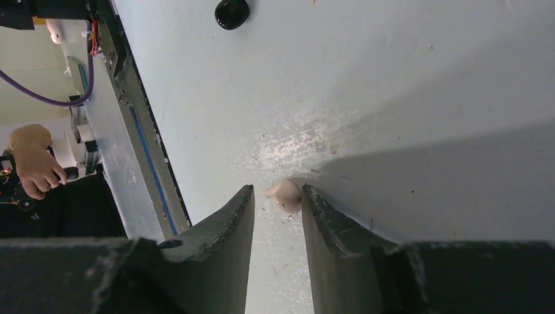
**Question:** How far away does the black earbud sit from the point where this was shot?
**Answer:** ~5.7 inches

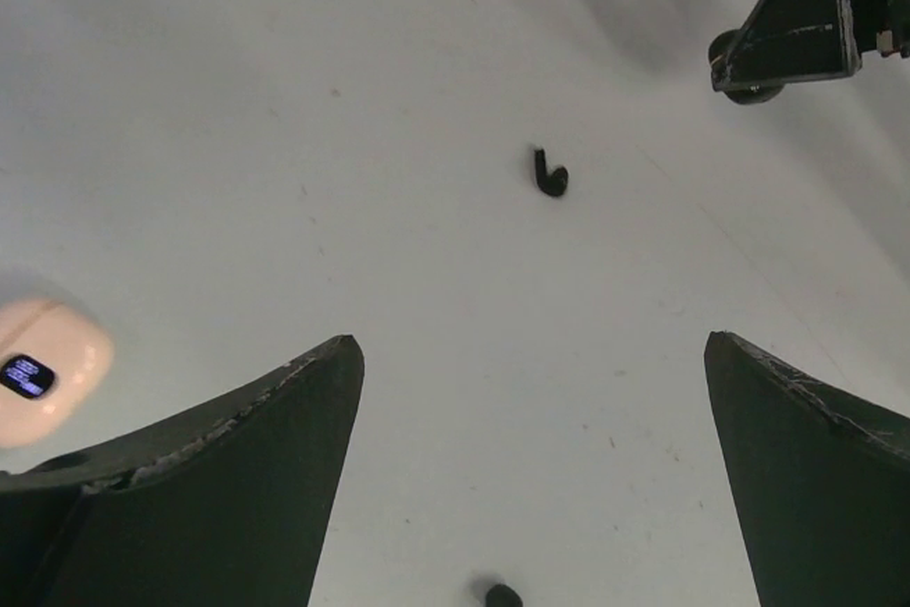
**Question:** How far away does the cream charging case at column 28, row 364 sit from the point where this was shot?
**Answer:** ~8.6 inches

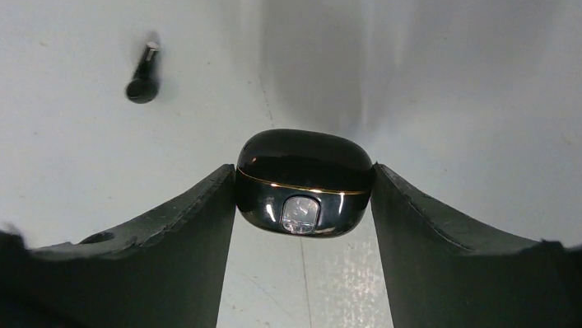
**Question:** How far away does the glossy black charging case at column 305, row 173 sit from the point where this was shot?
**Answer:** ~5.0 inches

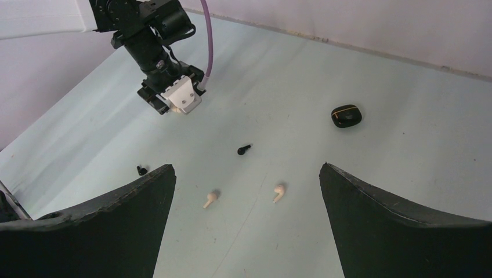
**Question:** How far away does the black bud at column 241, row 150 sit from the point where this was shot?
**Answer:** ~19.5 inches

